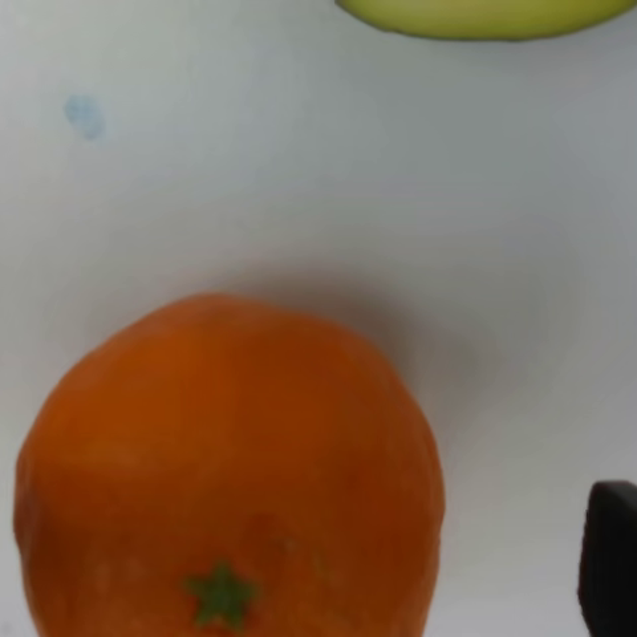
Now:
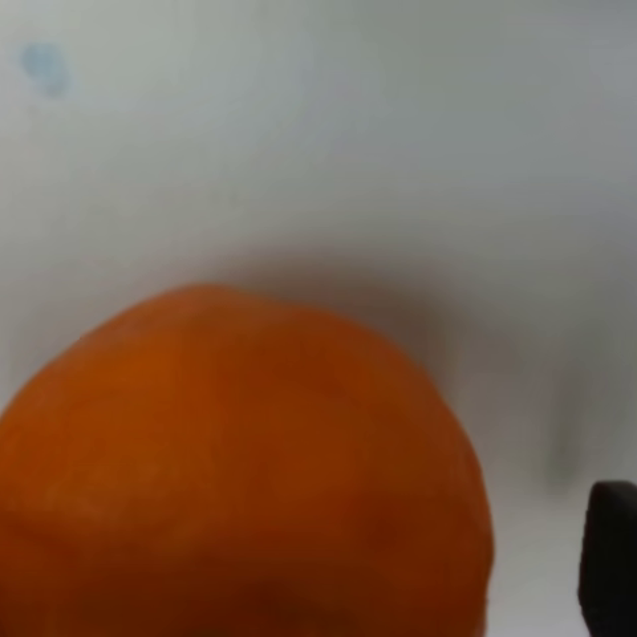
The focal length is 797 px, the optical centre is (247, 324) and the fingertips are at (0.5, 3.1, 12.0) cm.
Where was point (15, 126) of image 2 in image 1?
[57, 163]
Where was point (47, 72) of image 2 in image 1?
[86, 119]
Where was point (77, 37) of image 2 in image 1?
[111, 91]
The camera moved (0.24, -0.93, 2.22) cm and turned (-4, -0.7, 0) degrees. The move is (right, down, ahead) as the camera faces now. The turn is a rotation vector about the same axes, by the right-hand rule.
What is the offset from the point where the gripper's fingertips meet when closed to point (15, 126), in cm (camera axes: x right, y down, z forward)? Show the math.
In image 1: (57, 163)
Lens distortion: small
With the camera's turn undone = (57, 163) rotated by (4, 0.7, 0) degrees = (64, 105)
Shift in x = 64 - 15 = 49 px
Pixels from centre = 64 - 247 = -183 px
Depth = (focal length * move right - pixels from centre * move ahead) / shift = (797 * 0.24 - (-183) * 2.22) / 49 = (191.28 - (-406.26)) / 49 = 597.54 / 49 = 12.2 cm
Right of the camera = (x - centre x) * depth / focal length = (15 - 247) * 12.2 / 797 = -3.6 cm
Down from the camera = (y - centre y) * depth / focal length = (126 - 324) * 12.2 / 797 = -3.0 cm
From the fingertips = (right, down, depth) - fingertips = (-3.6, -3.0, 12.2) - (0.5, 3.1, 12.0) = (-4.1, -6.1, 0.2) cm
Would the fingertips close on that exact spot? no
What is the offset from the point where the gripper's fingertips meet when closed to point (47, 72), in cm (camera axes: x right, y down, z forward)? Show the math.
In image 1: (86, 119)
Lens distortion: small
With the camera's turn undone = (86, 119) rotated by (4, 0.7, 0) degrees = (93, 59)
Shift in x = 93 - 47 = 46 px
Pixels from centre = 93 - 247 = -154 px
Depth = (focal length * move right - pixels from centre * move ahead) / shift = (797 * 0.24 - (-154) * 2.22) / 46 = (191.28 - (-341.88)) / 46 = 533.16 / 46 = 11.6 cm
Right of the camera = (x - centre x) * depth / focal length = (47 - 247) * 11.6 / 797 = -2.9 cm
Down from the camera = (y - centre y) * depth / focal length = (72 - 324) * 11.6 / 797 = -3.7 cm
From the fingertips = (right, down, depth) - fingertips = (-2.9, -3.7, 11.6) - (0.5, 3.1, 12.0) = (-3.4, -6.8, -0.4) cm
Would the fingertips close on that exact spot? no
